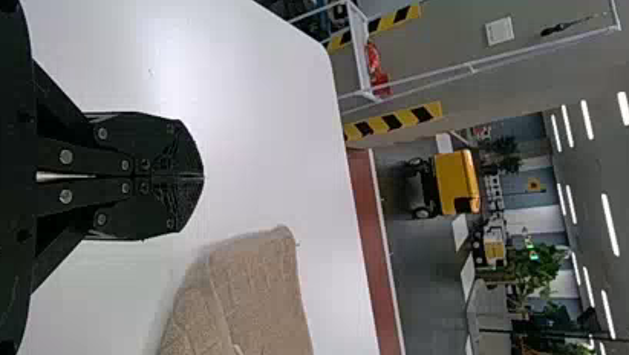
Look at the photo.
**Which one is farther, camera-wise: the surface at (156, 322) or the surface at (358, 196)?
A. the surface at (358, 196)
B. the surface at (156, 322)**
A. the surface at (358, 196)

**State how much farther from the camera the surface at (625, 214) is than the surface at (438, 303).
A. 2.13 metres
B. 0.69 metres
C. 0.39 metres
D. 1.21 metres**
D. 1.21 metres

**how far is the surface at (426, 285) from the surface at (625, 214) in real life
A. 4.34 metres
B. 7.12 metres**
A. 4.34 metres

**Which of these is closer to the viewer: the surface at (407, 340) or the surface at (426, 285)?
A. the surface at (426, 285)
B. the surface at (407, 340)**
B. the surface at (407, 340)

